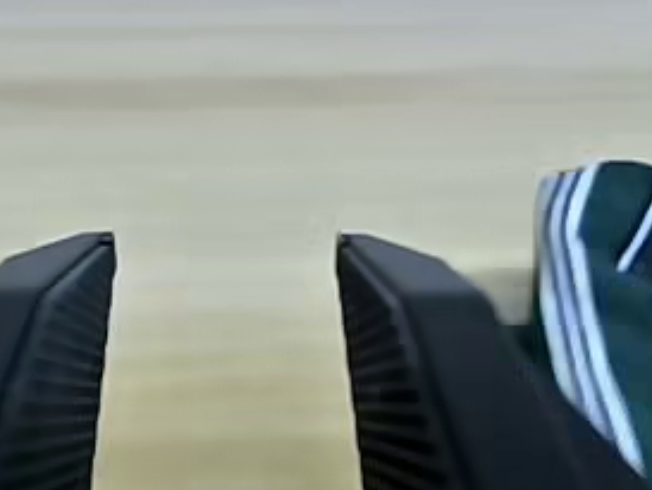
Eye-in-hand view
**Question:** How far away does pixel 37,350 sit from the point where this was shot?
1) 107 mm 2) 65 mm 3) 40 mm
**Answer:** 2

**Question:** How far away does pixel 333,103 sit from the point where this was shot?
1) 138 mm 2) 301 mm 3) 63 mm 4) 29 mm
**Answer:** 2

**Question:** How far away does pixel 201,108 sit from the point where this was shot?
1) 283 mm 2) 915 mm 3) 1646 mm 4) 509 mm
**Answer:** 1

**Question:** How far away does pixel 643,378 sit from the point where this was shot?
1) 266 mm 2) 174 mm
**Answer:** 2

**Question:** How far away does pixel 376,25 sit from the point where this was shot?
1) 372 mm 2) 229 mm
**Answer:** 1

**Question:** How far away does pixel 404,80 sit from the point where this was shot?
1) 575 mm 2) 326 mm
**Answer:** 2

